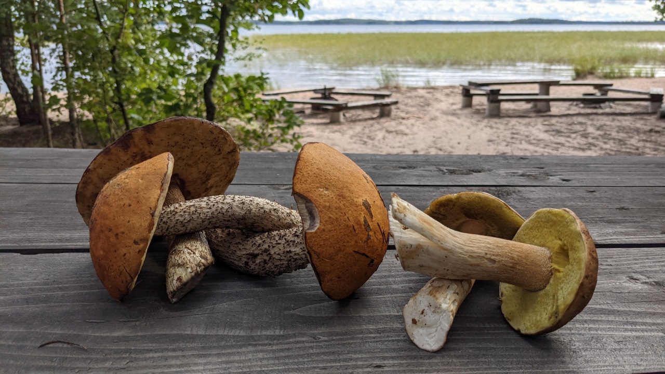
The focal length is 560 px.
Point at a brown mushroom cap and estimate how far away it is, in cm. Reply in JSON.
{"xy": [176, 138], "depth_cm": 43.5}
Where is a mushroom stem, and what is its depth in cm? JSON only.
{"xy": [465, 252], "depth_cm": 36.1}
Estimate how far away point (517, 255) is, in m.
0.36
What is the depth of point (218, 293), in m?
0.41
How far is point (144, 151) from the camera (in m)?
0.42
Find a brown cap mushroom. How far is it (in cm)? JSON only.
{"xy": [513, 263], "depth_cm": 36.2}
